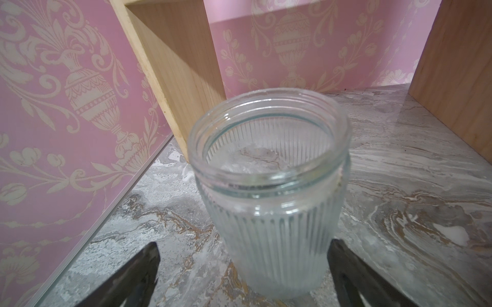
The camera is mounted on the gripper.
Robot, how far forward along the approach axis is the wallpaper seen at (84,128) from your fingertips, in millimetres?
209 millimetres.
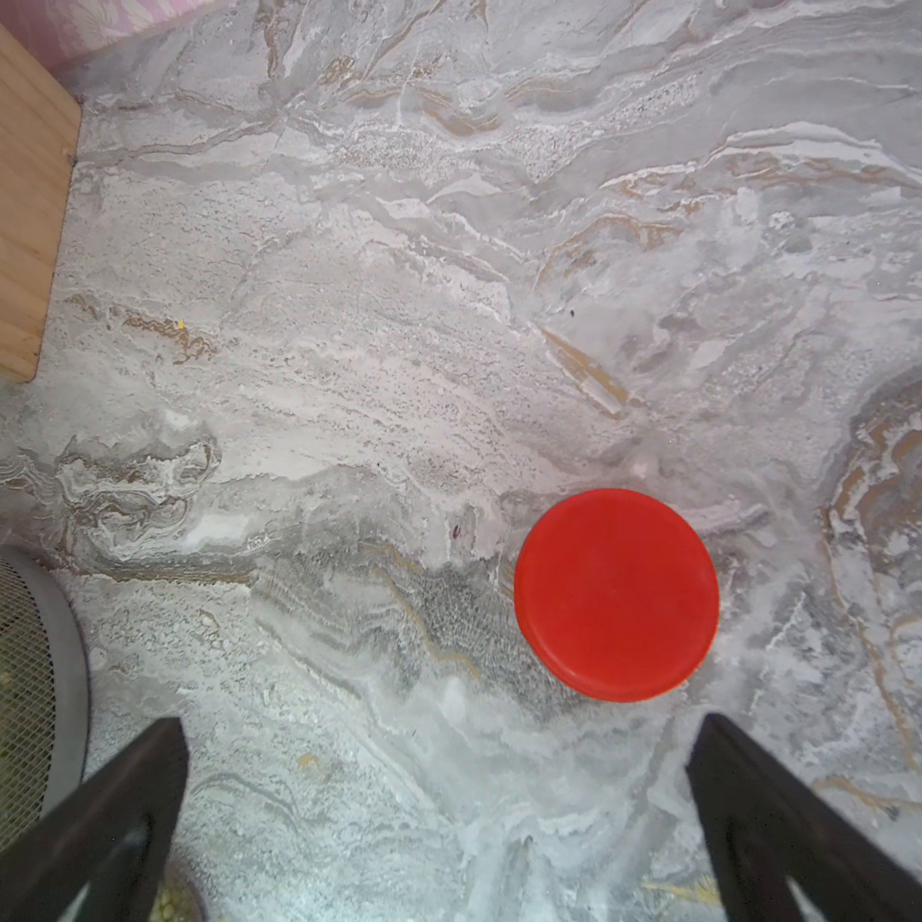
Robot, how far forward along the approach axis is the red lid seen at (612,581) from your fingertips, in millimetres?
76 millimetres.
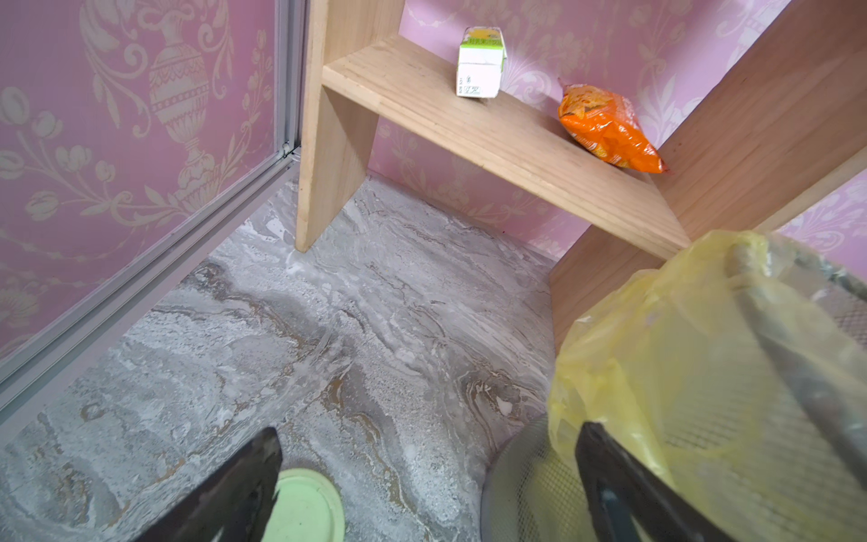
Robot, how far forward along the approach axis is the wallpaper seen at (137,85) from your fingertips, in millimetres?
267 millimetres.
